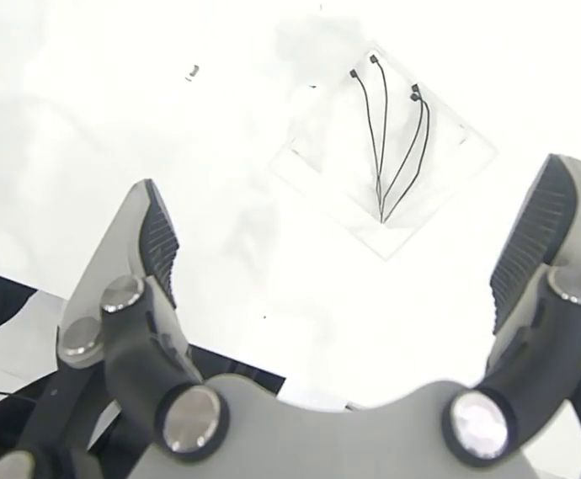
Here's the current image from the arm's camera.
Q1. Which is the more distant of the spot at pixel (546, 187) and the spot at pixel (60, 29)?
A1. spot at pixel (60, 29)

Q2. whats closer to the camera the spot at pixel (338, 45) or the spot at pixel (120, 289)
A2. spot at pixel (120, 289)

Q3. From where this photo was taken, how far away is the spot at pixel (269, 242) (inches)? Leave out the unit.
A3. 11.1

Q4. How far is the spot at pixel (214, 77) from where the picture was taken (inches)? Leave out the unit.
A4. 9.0

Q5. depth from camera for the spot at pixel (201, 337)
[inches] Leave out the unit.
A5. 13.2

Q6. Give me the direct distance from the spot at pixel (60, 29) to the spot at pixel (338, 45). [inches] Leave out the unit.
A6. 6.9

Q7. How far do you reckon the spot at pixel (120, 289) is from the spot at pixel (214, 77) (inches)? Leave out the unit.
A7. 7.0

